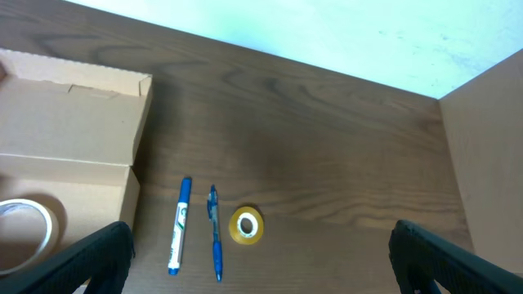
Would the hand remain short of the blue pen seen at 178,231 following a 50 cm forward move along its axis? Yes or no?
No.
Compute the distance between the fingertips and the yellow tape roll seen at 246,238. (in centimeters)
It measures 33.8 cm.
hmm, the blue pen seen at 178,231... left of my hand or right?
I'd say left.
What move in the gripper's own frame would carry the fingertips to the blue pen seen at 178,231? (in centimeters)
Move the gripper 12.2 cm left, 20.9 cm down and 23.3 cm forward.
